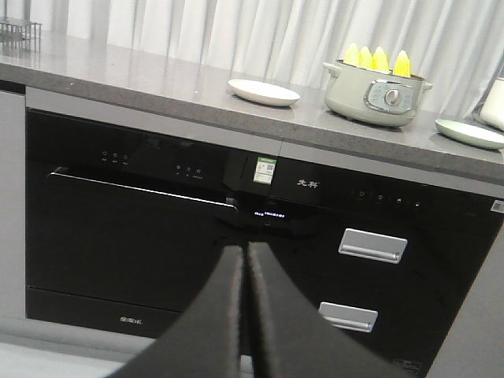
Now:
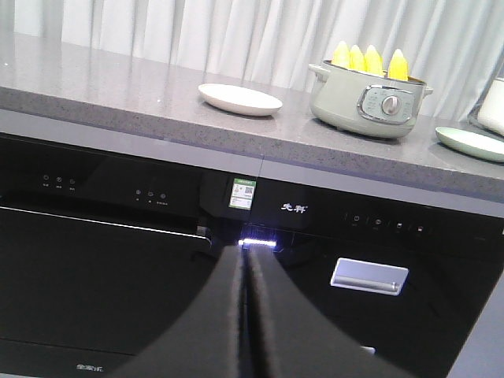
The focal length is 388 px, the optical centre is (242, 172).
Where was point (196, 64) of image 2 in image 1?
[224, 64]
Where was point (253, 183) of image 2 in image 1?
[274, 161]
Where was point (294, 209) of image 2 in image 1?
[308, 184]
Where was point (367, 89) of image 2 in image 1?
[372, 83]
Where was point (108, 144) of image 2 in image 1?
[155, 126]
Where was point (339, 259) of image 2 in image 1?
[346, 230]
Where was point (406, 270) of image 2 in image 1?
[405, 241]
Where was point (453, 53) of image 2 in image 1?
[457, 56]
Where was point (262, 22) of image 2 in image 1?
[283, 27]
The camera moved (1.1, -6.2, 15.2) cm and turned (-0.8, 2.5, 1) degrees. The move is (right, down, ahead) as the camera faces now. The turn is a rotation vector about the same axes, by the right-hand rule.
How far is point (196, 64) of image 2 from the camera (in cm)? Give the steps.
In image 1: (224, 64)
Lens distortion: small
Corrected for the turn = (224, 64) rotated by (0.8, -2.5, -1) degrees = (205, 58)
Disparity in x = 205 − 196 = 9 px, too small to triangulate
Depth ≈ 130.7 cm
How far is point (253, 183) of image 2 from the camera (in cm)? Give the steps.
In image 1: (274, 161)
Lens distortion: small
Corrected for the turn = (274, 161) rotated by (0.8, -2.5, -1) degrees = (257, 155)
Disparity in y = 155 − 183 = -28 px
Pixels from centre = 155 − 172 = -17 px
Depth = (focal length × move down − pixels from centre × move ahead) / disparity = (388 × (-6.2) − (-17) × 15.2) / (-28) = (-2405.6 − (-258.4)) / (-28) = -2147.2 / (-28) = 76.7 cm
